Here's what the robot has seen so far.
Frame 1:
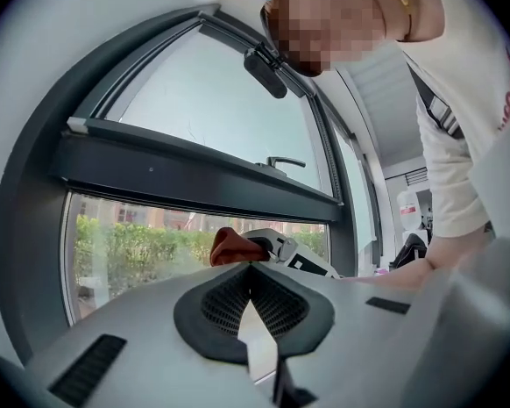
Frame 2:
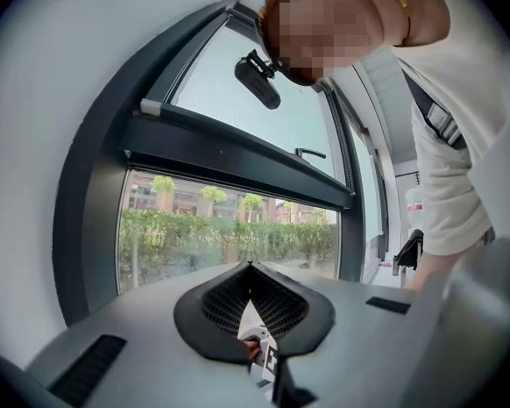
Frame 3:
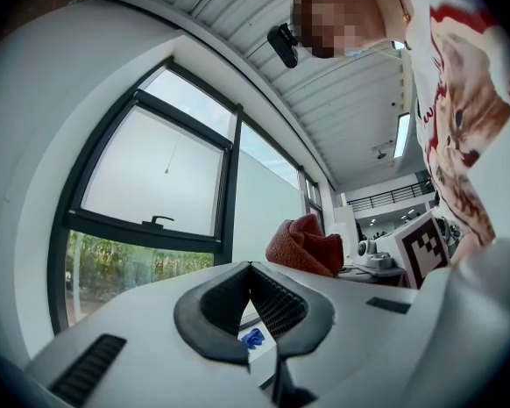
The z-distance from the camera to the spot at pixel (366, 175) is 324.1 cm.
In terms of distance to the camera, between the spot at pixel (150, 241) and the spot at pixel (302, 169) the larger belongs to the spot at pixel (302, 169).
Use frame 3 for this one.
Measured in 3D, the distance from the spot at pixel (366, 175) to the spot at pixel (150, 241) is 479.6 cm.
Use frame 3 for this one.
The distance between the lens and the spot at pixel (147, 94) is 58.0 cm.
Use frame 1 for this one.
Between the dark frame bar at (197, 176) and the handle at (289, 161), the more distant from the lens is the handle.
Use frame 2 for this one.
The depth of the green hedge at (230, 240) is 33.1 cm.
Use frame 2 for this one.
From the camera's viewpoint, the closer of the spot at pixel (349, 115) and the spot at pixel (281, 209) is the spot at pixel (281, 209).
